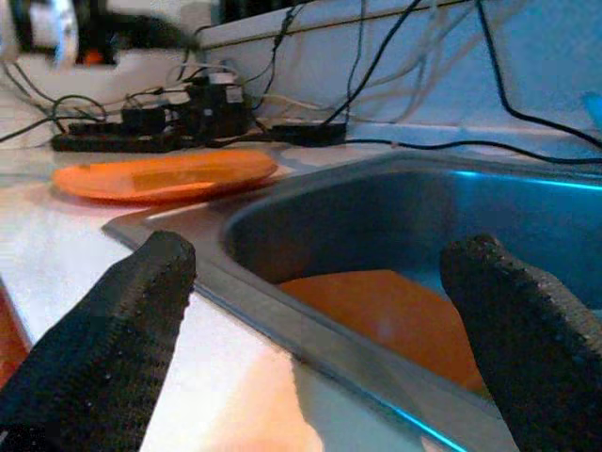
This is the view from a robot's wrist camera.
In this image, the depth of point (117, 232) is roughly 259 millimeters.
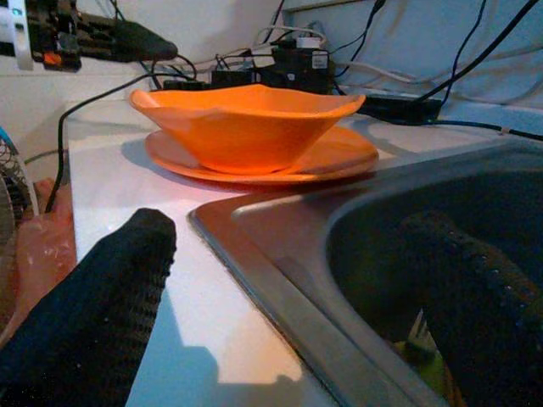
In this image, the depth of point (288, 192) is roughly 248 millimeters.
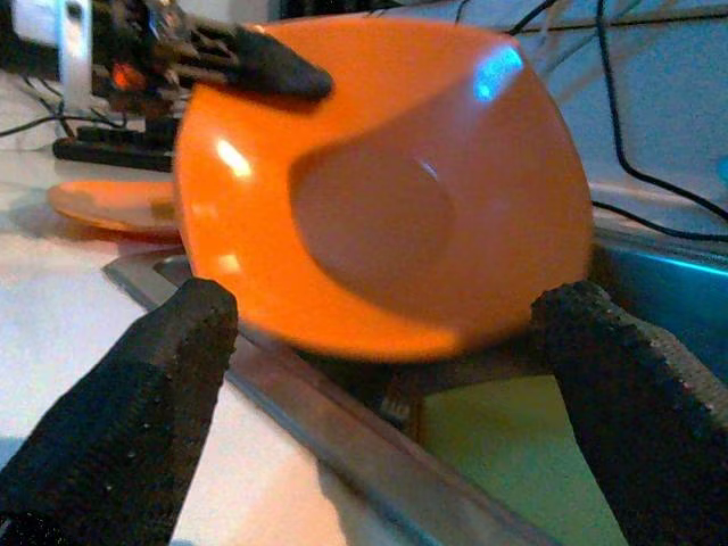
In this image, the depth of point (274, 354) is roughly 174 millimeters.
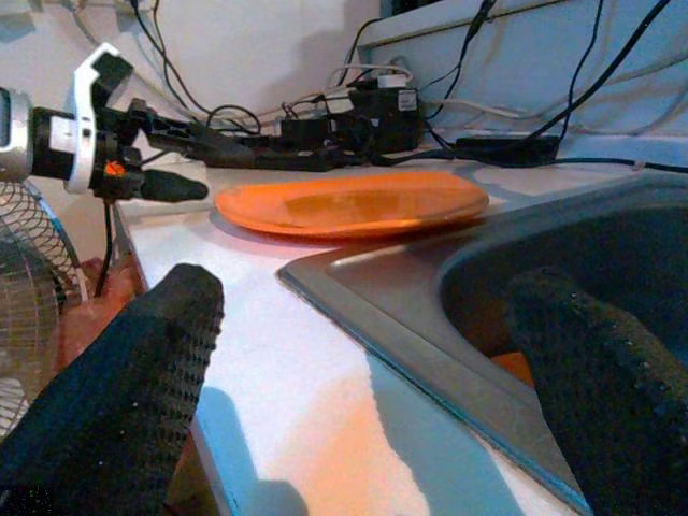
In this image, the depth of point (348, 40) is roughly 870 millimeters.
